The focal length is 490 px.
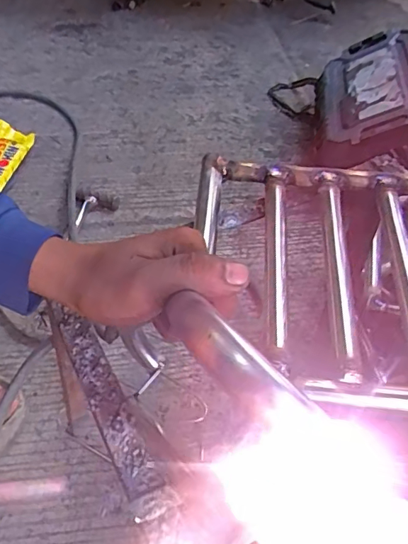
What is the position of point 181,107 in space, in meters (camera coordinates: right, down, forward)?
(-0.053, -0.382, 1.145)

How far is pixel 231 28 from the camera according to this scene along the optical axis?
4.739 ft

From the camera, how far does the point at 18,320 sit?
69.0 centimetres

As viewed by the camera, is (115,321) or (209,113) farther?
(209,113)

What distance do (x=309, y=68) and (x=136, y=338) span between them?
104.8 cm

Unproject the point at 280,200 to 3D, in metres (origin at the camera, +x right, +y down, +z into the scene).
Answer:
(0.070, -0.066, 0.461)

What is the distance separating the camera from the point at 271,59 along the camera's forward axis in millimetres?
1320

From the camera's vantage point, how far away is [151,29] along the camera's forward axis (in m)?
1.45

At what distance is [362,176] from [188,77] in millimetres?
895

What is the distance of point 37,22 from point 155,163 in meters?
0.77

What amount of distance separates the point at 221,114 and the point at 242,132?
0.09 metres

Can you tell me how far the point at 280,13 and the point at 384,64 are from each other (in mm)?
688

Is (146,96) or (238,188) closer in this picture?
(238,188)

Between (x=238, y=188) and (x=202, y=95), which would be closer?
(x=238, y=188)

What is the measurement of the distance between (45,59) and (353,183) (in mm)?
1103

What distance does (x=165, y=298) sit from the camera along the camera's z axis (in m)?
0.27

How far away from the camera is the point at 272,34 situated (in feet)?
4.73

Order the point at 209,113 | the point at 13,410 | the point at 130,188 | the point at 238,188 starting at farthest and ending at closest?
the point at 209,113 → the point at 130,188 → the point at 13,410 → the point at 238,188

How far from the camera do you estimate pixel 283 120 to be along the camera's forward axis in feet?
3.60

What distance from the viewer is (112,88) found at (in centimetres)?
118.0

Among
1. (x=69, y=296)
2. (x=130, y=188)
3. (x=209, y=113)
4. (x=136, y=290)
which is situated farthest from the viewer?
(x=209, y=113)

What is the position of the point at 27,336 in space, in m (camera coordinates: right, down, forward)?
(-0.253, 0.093, 0.688)

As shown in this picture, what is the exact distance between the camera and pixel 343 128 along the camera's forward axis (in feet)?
2.87
